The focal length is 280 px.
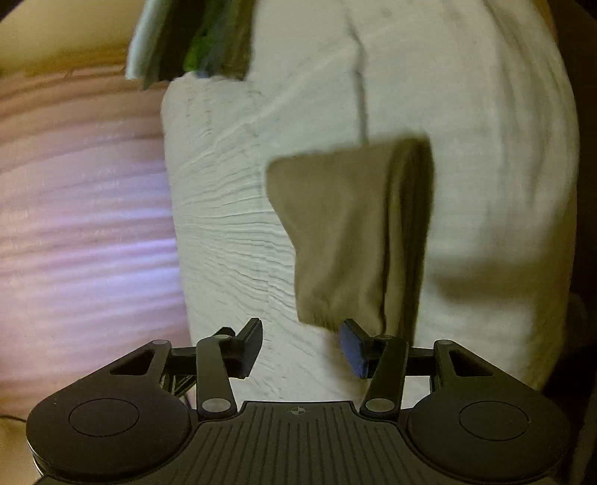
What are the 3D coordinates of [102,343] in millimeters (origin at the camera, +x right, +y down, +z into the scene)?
(-1172, 485, 1286)

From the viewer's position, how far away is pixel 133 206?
53.39 inches

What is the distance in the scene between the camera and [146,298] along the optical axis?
4.681 ft

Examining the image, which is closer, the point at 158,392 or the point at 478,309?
the point at 158,392

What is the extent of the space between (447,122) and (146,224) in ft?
5.212

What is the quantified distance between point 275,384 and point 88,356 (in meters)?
1.430

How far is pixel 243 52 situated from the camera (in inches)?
16.95

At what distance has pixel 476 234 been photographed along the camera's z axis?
0.174 metres

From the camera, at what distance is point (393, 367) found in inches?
2.99

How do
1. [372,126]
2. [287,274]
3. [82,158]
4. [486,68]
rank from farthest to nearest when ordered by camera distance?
[82,158] → [287,274] → [372,126] → [486,68]

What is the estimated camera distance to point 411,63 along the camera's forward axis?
0.194 metres

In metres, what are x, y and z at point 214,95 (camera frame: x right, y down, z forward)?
(-0.224, -0.427, 0.603)

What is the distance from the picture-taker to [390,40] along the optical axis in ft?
0.673

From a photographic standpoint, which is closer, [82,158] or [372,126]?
[372,126]

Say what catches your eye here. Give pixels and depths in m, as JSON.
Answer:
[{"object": "curtain", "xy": [82, 223], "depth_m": 1.193}]

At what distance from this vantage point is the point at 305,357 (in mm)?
439

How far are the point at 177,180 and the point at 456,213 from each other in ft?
3.456

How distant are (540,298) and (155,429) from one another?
0.729ft
